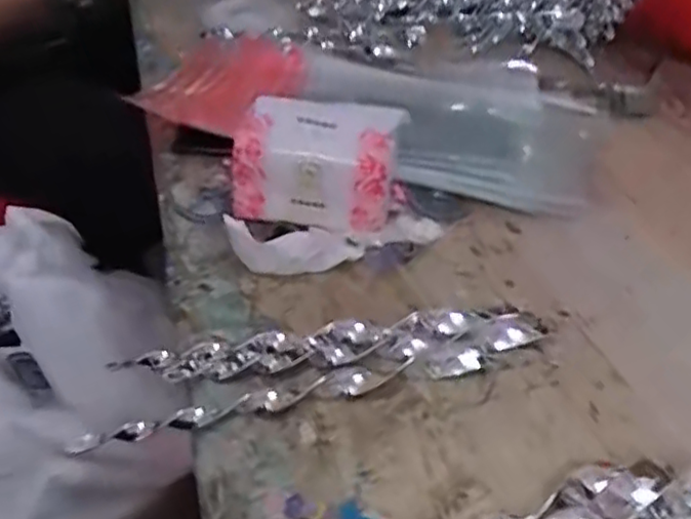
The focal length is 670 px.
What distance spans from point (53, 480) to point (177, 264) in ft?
0.935

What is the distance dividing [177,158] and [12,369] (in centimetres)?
35.0

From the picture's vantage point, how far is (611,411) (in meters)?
0.477

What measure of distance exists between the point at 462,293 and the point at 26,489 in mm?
478

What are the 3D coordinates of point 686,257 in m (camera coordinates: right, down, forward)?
(0.323, -0.001, 0.639)

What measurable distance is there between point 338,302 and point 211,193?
19.0 cm

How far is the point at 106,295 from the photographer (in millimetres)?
798

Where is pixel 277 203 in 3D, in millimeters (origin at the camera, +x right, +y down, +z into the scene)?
(-62, -51, 616)

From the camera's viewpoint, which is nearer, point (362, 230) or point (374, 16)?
point (362, 230)

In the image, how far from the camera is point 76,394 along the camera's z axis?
90.2cm

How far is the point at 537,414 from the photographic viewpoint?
0.473m

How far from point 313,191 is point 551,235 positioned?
0.238m

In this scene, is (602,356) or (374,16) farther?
(374,16)

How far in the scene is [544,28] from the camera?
3.558 ft

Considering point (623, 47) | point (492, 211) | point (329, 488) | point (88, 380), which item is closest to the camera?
point (329, 488)

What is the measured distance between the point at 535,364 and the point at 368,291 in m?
0.153

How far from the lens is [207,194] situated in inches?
26.25

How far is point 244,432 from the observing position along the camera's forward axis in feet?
1.450

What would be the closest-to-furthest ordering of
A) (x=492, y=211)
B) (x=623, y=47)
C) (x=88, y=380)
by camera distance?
(x=492, y=211)
(x=88, y=380)
(x=623, y=47)

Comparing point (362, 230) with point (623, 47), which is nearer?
point (362, 230)

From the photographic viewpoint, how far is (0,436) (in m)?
0.683

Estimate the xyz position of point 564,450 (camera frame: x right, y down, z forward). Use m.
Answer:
(0.145, 0.127, 0.447)

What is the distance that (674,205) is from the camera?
0.674 m
